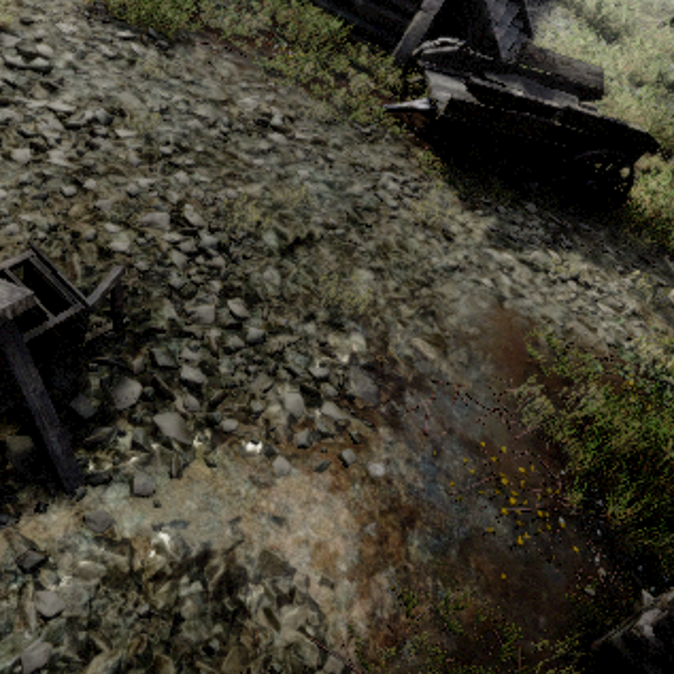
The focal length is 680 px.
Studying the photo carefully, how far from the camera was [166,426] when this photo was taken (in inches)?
183

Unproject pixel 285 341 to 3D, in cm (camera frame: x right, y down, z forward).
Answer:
(-44, 0, 568)

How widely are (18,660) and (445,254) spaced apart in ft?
18.0

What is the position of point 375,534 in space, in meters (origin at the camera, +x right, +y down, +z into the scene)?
(0.23, 1.30, 4.84)

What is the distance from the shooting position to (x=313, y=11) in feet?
34.5

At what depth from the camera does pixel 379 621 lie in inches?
175

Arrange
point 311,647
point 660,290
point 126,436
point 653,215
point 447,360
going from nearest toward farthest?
1. point 311,647
2. point 126,436
3. point 447,360
4. point 660,290
5. point 653,215

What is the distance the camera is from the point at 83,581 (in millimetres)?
3871

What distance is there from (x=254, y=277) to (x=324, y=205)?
160 centimetres

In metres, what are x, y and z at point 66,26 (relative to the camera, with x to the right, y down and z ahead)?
(-3.28, -3.77, 7.63)

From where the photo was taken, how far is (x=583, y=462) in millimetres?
5701

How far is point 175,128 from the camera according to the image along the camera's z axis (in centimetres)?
711

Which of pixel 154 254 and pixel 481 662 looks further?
pixel 154 254

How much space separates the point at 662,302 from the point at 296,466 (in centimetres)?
574

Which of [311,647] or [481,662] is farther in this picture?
[481,662]

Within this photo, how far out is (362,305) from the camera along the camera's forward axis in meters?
6.23

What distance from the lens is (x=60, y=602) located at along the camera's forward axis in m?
3.73

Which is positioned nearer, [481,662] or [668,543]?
[481,662]

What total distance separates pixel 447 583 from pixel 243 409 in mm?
1803

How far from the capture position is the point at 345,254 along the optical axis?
679cm

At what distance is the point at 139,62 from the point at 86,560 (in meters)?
5.86

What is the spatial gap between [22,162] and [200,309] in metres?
2.20

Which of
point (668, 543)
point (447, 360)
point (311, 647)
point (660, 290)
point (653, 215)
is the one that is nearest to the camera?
point (311, 647)
